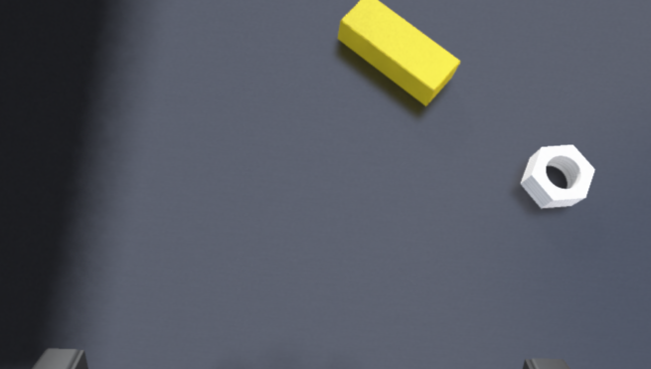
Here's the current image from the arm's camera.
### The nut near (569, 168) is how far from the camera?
34.9 centimeters.

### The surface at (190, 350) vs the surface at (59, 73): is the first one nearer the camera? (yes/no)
Yes.

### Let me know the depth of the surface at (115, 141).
34.3 centimeters.

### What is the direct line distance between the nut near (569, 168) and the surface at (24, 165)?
32.3 centimeters.

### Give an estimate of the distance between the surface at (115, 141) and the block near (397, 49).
17.9 centimeters.

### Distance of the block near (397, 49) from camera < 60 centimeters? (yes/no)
Yes.

